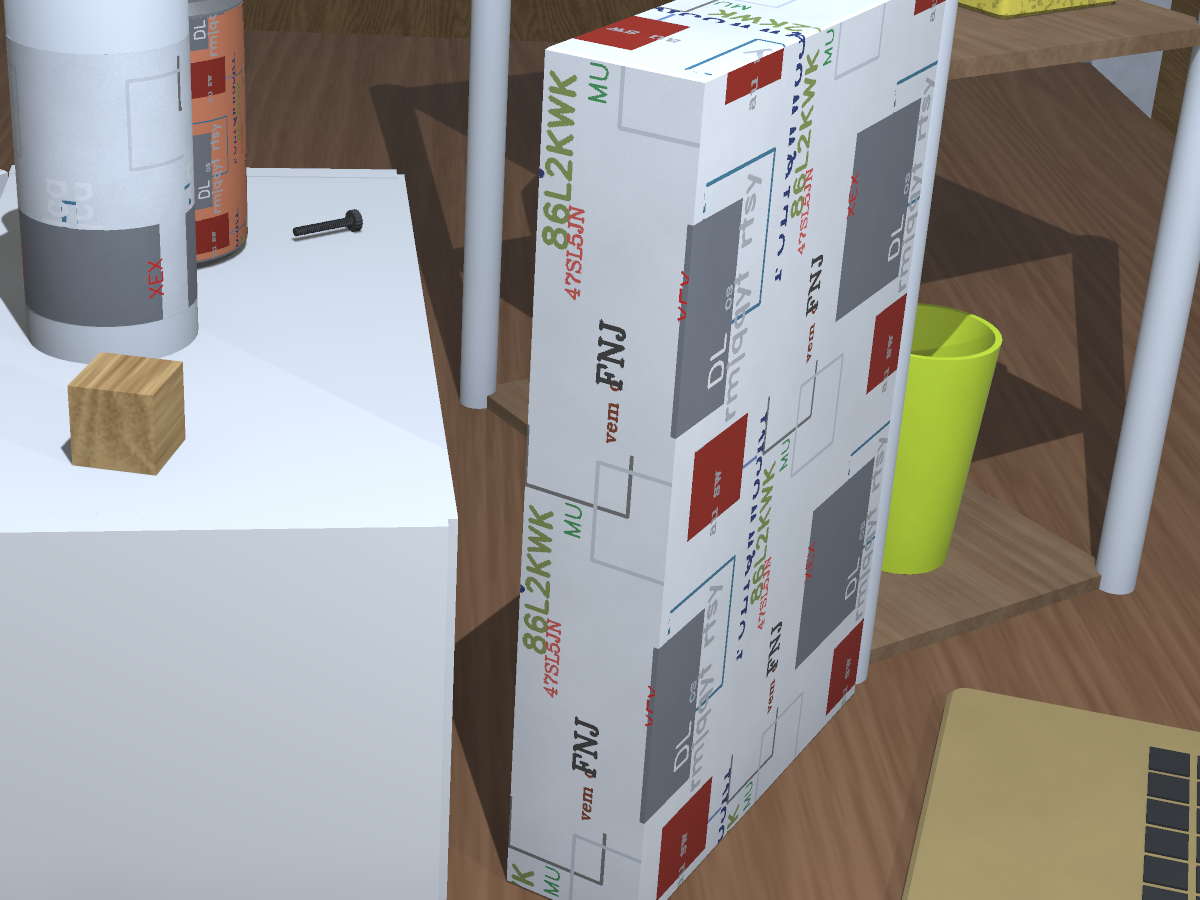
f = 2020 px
Identify the one closer to the camera: the surface at (x=503, y=238) or the block at (x=126, y=413).
1) the block at (x=126, y=413) 2) the surface at (x=503, y=238)
1

What distance separates the bolt at (x=349, y=221) from the block at (x=126, y=413)?
1) 43.9 cm 2) 24.5 cm 3) 78.7 cm
2

please estimate depth for the surface at (x=1043, y=248)
1) 298.7 cm 2) 140.4 cm
2

Quick one: the surface at (x=473, y=135) or the bolt at (x=349, y=221), which is farther out from the camera?
1) the surface at (x=473, y=135) 2) the bolt at (x=349, y=221)
1

